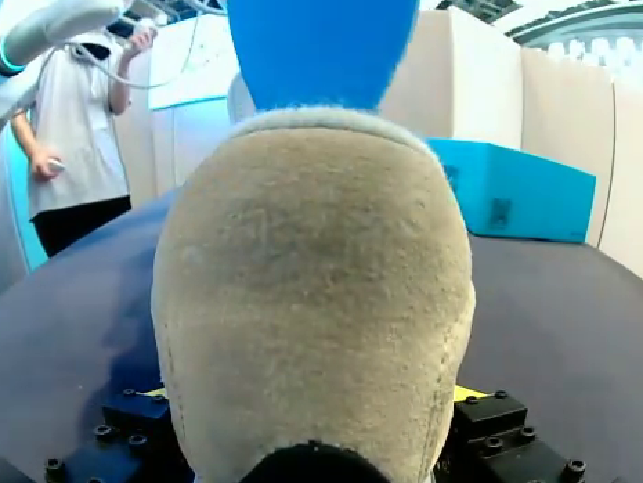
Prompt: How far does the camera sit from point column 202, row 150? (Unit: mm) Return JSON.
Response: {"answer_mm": 1770}

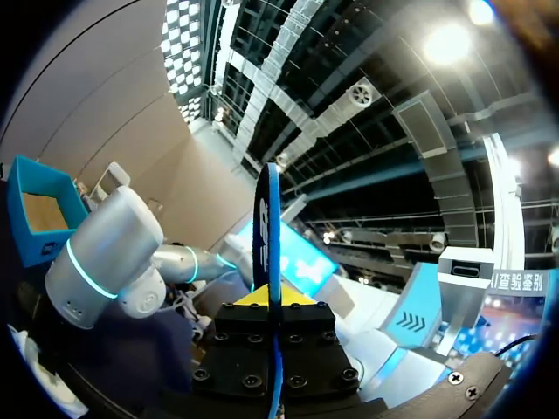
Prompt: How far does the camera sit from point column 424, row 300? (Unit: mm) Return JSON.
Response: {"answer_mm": 1476}

